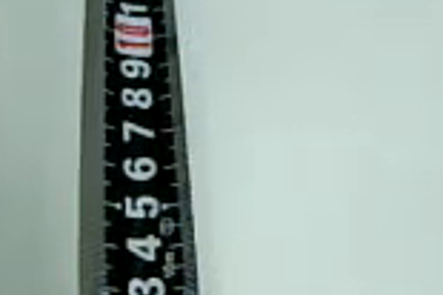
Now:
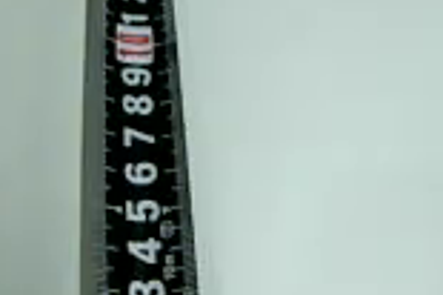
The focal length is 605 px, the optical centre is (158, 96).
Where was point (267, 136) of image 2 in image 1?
[256, 59]
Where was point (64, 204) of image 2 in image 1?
[61, 116]
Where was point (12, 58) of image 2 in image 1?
out of view
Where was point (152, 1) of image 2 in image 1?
out of view
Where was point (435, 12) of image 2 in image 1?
out of view
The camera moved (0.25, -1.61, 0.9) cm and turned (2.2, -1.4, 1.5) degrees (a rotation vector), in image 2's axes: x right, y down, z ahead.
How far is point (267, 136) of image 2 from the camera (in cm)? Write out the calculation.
In image 1: (256, 59)
Lens distortion: small
Without the rotation = (256, 59) rotated by (-2.2, 1.4, -1.5) degrees = (270, 79)
Disparity in y = 79 - 136 = -57 px
Pixels from centre = 79 - 96 = -17 px
Depth = (focal length * move down - pixels from centre * move ahead) / disparity = (605 * (-1.61) - (-17) * 0.9) / (-57) = (-974.05 - (-15.3)) / (-57) = -958.75 / (-57) = 16.8 cm
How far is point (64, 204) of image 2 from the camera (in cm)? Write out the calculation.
In image 1: (61, 116)
Lens distortion: small
Without the rotation = (61, 116) rotated by (-2.2, 1.4, -1.5) degrees = (77, 142)
Disparity in y = 142 - 204 = -62 px
Pixels from centre = 142 - 96 = 46 px
Depth = (focal length * move down - pixels from centre * move ahead) / disparity = (605 * (-1.61) - 46 * 0.9) / (-62) = (-974.05 - 41.4) / (-62) = -1015.45 / (-62) = 16.4 cm
